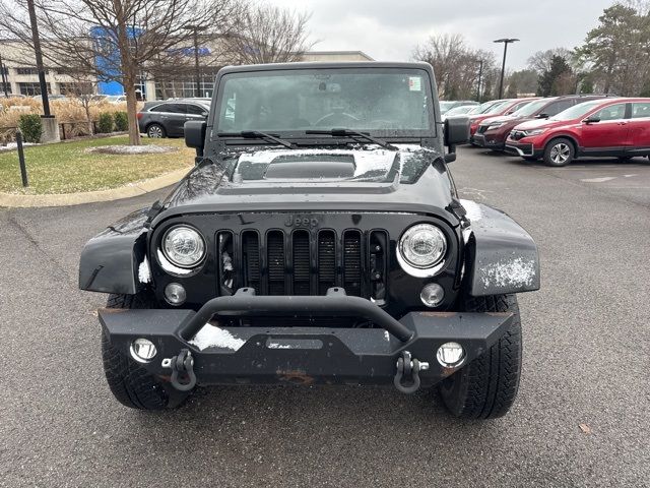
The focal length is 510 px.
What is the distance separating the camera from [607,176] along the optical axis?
11031 mm

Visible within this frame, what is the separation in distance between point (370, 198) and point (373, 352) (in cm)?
66

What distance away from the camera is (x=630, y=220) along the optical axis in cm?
715

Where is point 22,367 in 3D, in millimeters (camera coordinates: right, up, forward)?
(-1905, -778, 3205)

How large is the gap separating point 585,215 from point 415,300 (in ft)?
20.5

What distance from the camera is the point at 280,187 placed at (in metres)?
2.37

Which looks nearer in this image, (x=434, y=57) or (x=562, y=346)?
(x=562, y=346)

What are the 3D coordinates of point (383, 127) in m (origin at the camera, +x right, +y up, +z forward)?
(0.39, 0.77, 3.38)

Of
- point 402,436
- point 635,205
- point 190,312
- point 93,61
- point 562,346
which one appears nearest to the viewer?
point 190,312

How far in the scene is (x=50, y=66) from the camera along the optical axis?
12.9 meters

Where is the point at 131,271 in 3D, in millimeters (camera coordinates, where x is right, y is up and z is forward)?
(-843, -122, 2215)

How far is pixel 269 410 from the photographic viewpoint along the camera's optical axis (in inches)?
109

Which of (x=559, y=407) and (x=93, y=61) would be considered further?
(x=93, y=61)

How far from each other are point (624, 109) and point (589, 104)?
0.75 meters

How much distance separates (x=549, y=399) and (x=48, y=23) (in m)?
13.1

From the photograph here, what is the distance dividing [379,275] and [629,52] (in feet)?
124

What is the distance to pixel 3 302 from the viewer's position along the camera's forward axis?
13.9 feet

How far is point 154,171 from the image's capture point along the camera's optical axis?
1023 cm

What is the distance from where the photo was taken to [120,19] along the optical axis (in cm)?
1171

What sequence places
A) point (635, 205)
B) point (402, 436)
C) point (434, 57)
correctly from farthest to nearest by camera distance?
1. point (434, 57)
2. point (635, 205)
3. point (402, 436)

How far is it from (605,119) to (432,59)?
38.7 metres

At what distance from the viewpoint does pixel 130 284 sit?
2.20m

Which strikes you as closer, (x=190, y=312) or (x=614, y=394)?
(x=190, y=312)
